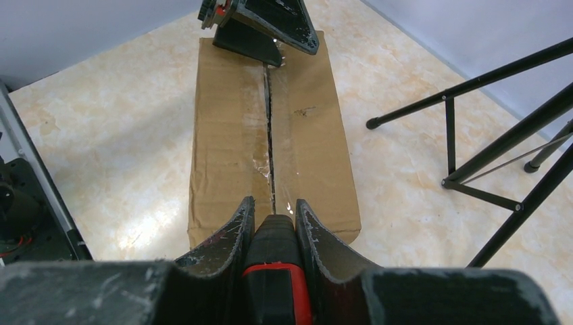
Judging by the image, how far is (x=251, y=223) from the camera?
0.345ft

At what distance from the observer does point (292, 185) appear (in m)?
0.265

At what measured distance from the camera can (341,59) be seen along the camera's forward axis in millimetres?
584

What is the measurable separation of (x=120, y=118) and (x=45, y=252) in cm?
22.8

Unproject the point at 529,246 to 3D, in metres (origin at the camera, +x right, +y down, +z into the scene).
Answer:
(0.366, 0.123, 0.435)

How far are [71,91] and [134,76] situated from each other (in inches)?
4.30

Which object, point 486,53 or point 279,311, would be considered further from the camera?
point 486,53

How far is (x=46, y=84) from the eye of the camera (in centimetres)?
51.8

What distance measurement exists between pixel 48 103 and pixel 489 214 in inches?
29.68

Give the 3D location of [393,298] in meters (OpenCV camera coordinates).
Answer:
(0.012, 0.015, 0.032)

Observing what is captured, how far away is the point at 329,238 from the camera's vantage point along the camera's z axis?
93mm

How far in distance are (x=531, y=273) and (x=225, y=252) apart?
51.7 centimetres

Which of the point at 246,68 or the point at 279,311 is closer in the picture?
the point at 279,311

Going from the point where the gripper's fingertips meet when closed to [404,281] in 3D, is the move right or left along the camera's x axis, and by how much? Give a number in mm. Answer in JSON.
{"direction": "right", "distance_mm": 17}

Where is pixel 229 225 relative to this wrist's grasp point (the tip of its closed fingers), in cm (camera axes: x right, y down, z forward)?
(-1.6, 0.1, -4.5)

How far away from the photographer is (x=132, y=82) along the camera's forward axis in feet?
1.736

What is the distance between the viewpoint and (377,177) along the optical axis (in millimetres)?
472

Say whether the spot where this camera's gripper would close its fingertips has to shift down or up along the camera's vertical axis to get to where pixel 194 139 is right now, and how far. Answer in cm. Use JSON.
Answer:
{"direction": "up", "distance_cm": 4.5}

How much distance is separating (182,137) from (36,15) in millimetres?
336

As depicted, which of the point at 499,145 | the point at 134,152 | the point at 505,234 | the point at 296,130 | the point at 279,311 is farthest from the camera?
the point at 134,152

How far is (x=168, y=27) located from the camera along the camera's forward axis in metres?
0.598

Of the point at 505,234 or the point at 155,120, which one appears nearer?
the point at 505,234

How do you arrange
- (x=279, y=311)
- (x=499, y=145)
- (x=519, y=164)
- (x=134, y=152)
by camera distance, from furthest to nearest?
(x=519, y=164), (x=134, y=152), (x=499, y=145), (x=279, y=311)

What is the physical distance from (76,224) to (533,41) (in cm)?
78.1

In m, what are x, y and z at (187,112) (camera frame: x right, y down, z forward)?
(-0.173, -0.091, 0.507)

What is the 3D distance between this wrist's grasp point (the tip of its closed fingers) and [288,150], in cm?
13.7

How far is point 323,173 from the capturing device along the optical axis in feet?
0.894
